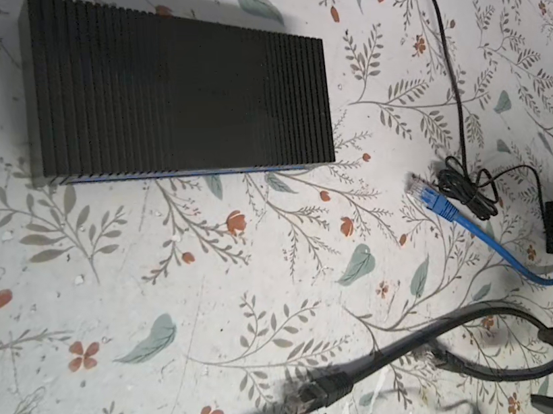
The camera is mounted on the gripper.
Q1. Estimate, in the real 3D scene, the distance from the black ribbed switch at (178, 98) to the surface at (537, 377). Report lengths in cm.
A1. 37.6

Q2. What distance separates the surface at (535, 145) from the camera (cm)?
A2. 42.1

Q3. Estimate how far from the lens the surface at (92, 48) is. Report lengths in cm.
A3. 18.6

Q4. Which has the larger depth value, the black ribbed switch at (178, 98) or the surface at (537, 377)?
A4. surface at (537, 377)

Q5. How far into the scene is the surface at (304, 27), counting from the camera (cm)?
A5. 27.7

Q6. What depth would a depth sensor at the camera report for the surface at (454, 95) (cm)?
A6. 35.5

